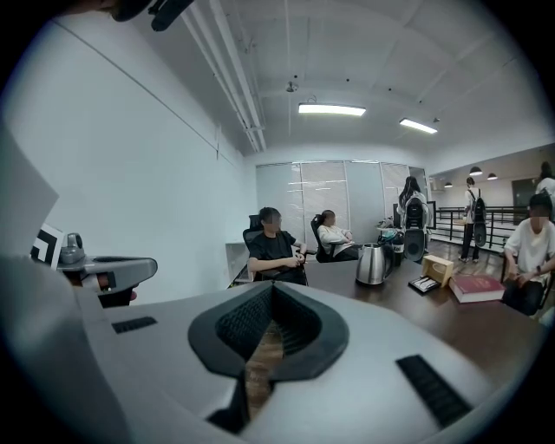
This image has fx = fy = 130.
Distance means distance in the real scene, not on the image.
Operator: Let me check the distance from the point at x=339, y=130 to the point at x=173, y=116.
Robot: 355cm
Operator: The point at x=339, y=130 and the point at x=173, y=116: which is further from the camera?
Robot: the point at x=339, y=130
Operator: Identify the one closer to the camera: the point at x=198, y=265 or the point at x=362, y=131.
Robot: the point at x=198, y=265
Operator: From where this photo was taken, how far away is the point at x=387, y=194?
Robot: 283cm
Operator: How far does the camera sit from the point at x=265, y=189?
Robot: 305cm
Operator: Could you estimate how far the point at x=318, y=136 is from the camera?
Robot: 290cm
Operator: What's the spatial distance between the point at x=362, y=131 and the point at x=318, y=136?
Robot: 129cm
